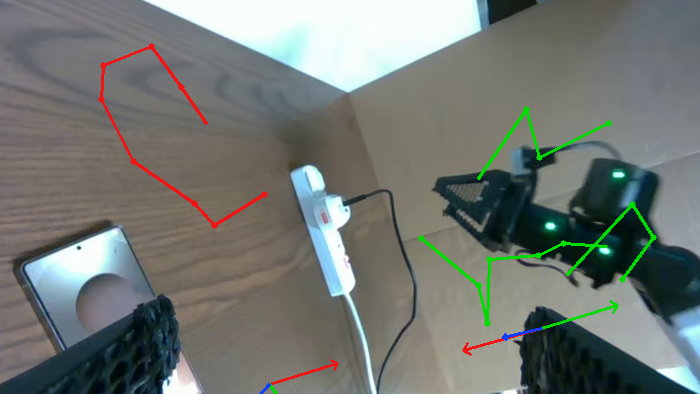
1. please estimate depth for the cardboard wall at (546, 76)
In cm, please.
About 87.7 centimetres.
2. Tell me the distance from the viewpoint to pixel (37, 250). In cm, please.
About 27.3 centimetres.
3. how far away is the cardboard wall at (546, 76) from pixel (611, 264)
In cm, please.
About 59.5 centimetres.
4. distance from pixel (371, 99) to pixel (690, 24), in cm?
About 67.3 centimetres.
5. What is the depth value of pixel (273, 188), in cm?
About 57.4 centimetres.
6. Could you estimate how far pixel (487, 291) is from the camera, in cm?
About 95.6 centimetres.
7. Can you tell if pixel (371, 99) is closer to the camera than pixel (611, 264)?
No.
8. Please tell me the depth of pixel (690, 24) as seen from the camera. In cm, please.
About 76.7 centimetres.
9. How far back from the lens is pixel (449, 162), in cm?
About 97.5 centimetres.
